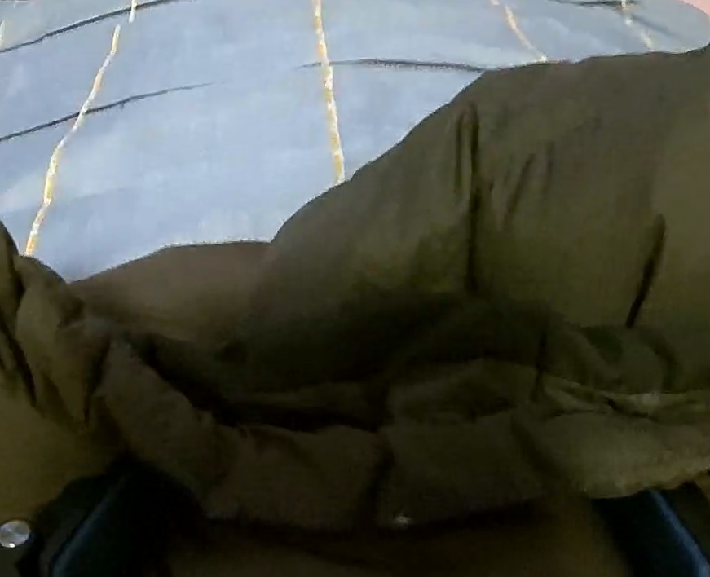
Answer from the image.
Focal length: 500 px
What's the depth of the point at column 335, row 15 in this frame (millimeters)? 333mm
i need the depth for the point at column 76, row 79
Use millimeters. 297mm
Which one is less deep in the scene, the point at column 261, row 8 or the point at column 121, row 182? the point at column 121, row 182
